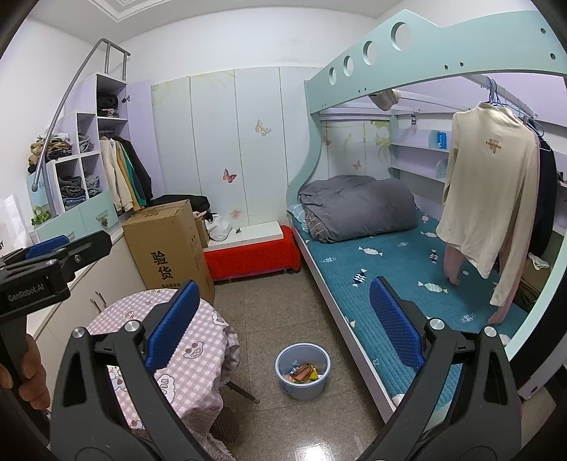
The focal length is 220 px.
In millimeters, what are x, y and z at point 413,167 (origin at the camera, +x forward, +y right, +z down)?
(1827, 1249, -499)

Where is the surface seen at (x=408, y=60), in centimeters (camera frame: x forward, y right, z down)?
(52.4, 43.3, -55.5)

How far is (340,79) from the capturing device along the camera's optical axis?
1061 mm

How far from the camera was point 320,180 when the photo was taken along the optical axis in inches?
78.05

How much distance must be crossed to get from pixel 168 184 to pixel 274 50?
1586mm

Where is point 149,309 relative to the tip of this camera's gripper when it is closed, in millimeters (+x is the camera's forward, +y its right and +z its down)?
(485, -477, 284)

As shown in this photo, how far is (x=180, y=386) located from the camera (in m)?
0.35

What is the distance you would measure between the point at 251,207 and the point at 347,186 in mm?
901

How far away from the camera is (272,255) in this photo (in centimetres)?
181.9

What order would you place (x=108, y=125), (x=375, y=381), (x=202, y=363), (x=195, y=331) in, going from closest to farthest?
(x=202, y=363) → (x=195, y=331) → (x=375, y=381) → (x=108, y=125)

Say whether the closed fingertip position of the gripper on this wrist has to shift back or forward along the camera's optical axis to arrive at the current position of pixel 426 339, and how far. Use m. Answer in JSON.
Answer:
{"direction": "back", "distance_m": 0.067}

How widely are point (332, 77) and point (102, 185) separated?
1.75 metres

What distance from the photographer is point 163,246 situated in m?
1.25

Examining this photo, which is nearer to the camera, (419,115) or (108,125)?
(108,125)

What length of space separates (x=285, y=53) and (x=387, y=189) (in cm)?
151.6

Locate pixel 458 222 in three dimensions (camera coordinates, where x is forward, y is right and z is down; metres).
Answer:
(0.674, 0.694, 0.016)

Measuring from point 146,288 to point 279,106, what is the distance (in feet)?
6.13

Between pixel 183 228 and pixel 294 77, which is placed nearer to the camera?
pixel 183 228

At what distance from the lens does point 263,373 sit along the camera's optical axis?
101.4 cm

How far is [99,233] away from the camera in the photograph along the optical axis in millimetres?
112

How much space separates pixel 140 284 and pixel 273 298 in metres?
1.04

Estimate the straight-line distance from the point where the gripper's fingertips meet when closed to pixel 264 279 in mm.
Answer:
1850

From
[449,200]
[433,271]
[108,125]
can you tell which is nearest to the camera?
[449,200]

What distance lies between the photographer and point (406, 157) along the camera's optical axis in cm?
189.2

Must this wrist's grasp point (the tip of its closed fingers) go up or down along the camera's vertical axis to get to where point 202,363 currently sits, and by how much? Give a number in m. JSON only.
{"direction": "down", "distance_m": 0.323}

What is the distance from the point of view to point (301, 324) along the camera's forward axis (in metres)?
1.37

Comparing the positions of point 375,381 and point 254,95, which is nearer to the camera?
point 375,381
